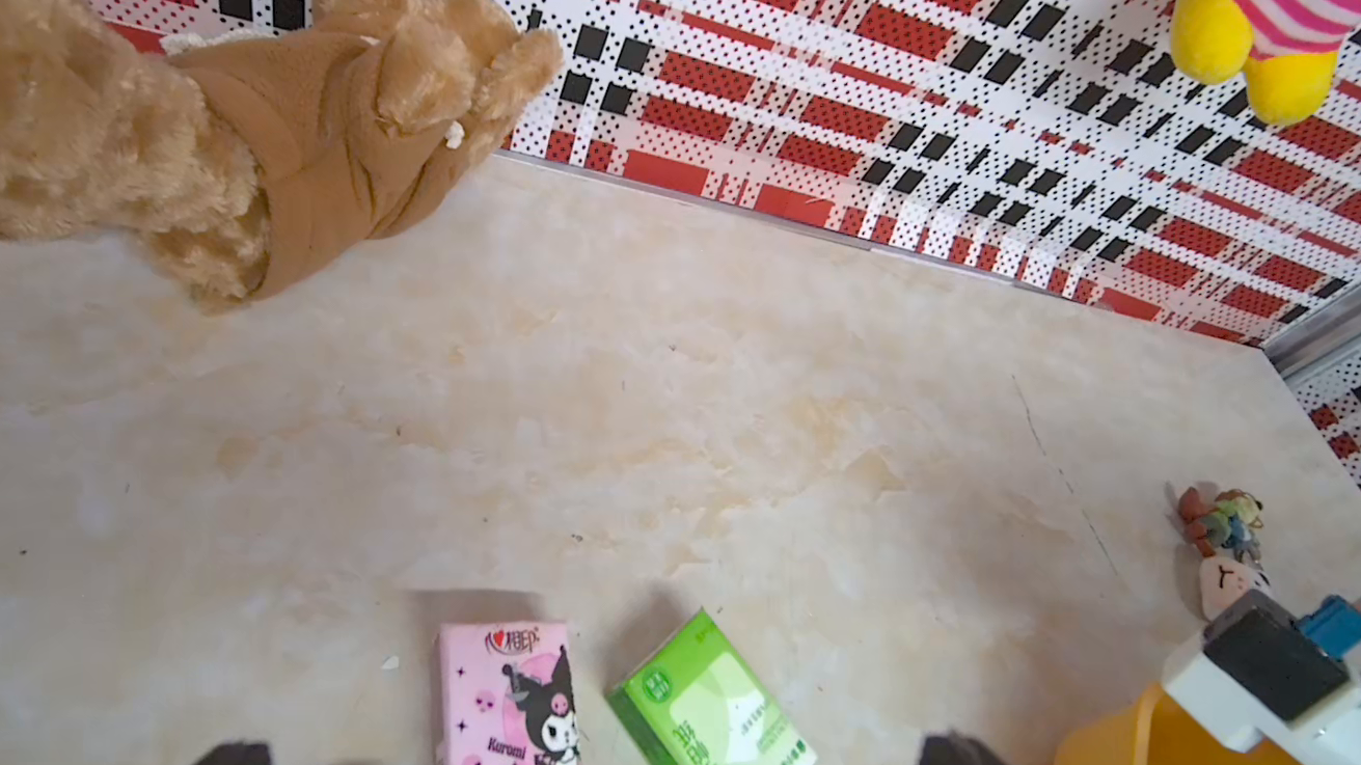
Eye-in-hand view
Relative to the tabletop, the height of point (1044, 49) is 154 millimeters.
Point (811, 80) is 85 millimeters above the tabletop.
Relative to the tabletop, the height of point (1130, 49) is 172 millimeters.
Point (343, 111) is 103 millimeters above the tabletop.
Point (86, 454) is 0 millimeters above the tabletop.
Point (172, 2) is 20 millimeters above the tabletop.
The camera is 301 millimeters above the tabletop.
